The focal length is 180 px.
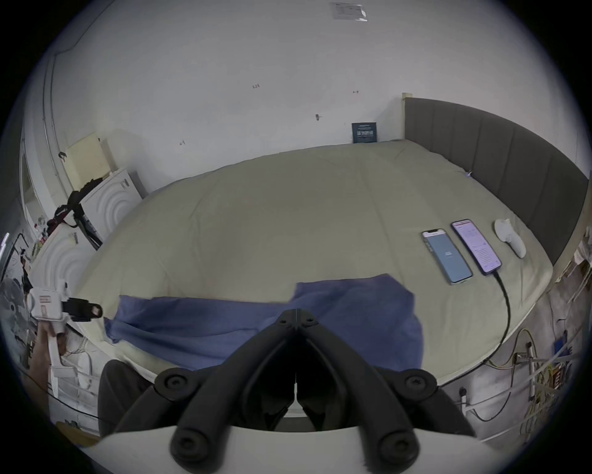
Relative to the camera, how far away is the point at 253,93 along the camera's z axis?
83.2 cm

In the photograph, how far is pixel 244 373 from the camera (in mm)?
50

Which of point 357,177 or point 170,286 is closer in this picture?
point 170,286

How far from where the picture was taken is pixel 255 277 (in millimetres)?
343

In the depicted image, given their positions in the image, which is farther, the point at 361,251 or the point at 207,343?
the point at 361,251

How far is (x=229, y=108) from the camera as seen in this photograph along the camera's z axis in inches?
34.80

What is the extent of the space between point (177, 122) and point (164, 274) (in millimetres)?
1172

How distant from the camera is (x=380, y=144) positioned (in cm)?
86.7

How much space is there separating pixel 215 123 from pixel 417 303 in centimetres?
135.7

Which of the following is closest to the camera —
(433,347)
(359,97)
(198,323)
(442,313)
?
(433,347)

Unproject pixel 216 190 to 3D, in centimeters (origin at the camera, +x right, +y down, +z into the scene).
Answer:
(-35.7, -21.0, 72.1)

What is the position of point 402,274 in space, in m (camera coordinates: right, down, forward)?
(0.200, 0.069, 0.285)

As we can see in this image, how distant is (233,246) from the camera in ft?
1.389

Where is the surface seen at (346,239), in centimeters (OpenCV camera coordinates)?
(11.1, 0.6, 37.5)

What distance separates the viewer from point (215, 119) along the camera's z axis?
0.925 metres

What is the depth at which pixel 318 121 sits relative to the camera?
3.166 feet

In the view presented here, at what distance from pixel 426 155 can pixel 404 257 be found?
26.96 inches

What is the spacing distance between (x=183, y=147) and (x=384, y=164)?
133.2cm

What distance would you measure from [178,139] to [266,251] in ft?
4.138

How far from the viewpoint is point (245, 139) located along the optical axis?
3.401 feet

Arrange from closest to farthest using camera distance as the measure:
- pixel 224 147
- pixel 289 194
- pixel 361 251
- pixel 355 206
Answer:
pixel 361 251
pixel 355 206
pixel 289 194
pixel 224 147

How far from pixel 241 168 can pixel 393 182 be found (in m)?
0.775

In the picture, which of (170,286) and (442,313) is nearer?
(442,313)
